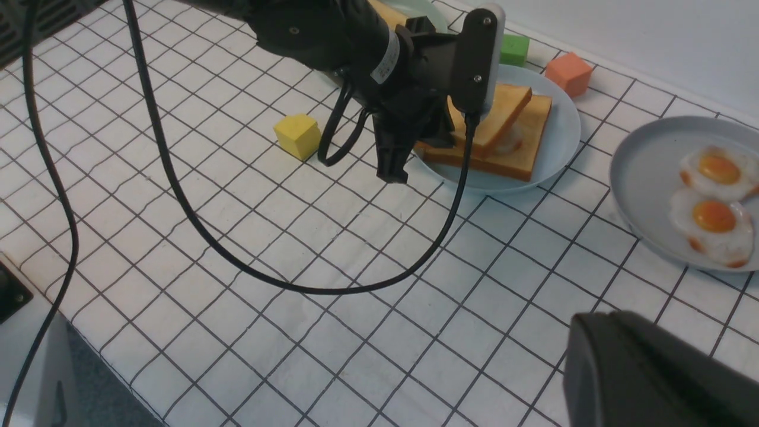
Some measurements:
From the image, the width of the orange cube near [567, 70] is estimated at 2 inches.
